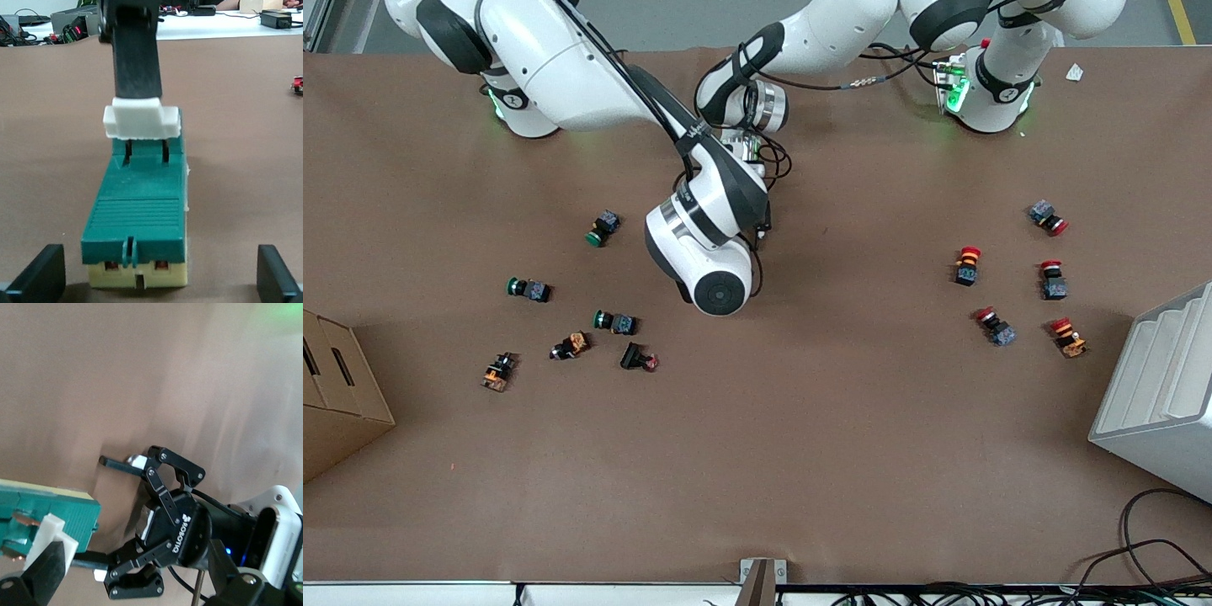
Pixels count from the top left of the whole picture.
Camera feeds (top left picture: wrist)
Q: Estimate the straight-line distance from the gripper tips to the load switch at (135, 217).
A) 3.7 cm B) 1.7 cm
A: A) 3.7 cm
